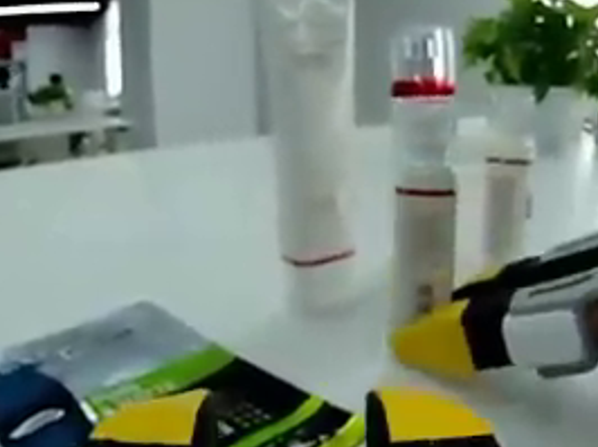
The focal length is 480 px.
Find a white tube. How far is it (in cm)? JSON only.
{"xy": [304, 14], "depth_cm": 24.0}
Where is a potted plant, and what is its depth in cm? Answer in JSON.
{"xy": [538, 52], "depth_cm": 83.3}
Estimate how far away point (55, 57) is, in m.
4.622
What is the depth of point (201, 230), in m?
0.435
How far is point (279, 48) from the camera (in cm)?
23.9
